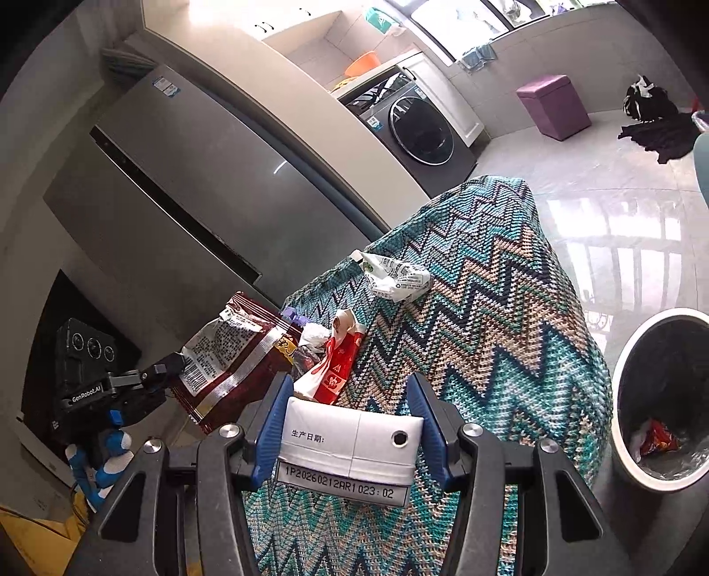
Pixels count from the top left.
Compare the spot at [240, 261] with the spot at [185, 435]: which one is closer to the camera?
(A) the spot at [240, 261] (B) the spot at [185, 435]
A
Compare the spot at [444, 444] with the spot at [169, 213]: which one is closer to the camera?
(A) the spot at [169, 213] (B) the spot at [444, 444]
B
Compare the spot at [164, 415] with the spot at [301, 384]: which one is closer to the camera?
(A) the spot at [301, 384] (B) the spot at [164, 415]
A
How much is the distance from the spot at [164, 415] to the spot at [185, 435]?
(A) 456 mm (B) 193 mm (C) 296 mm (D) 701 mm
B
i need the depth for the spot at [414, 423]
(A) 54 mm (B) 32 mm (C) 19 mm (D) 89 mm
D
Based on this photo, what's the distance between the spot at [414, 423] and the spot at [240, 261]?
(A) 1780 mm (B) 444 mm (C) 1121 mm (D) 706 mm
C
